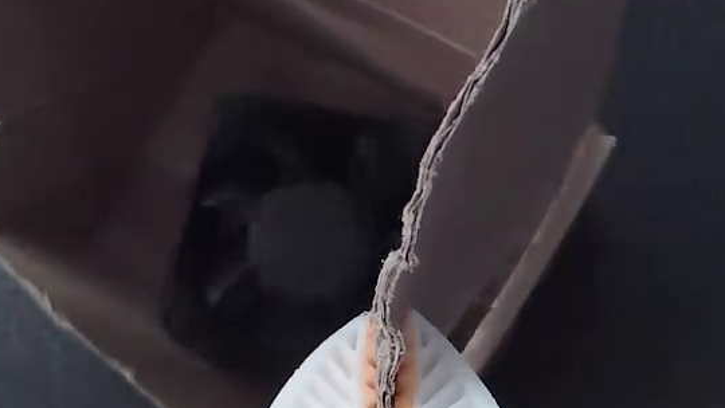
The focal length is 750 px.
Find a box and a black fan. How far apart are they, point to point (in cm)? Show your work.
Box: at (118, 2), depth: about 24.3 cm
Black fan: at (306, 185), depth: about 26.0 cm
Difference in the image plane: about 9.6 cm
Depth difference = 26.0 - 24.3 = 1.7 cm
Distance = sqrt(difference in the image plane^2 + depth difference^2) = sqrt(9.6^2 + 1.7^2) = 9.7 cm
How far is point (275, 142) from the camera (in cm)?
26.3
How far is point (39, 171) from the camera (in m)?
0.256
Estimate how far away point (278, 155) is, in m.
0.263
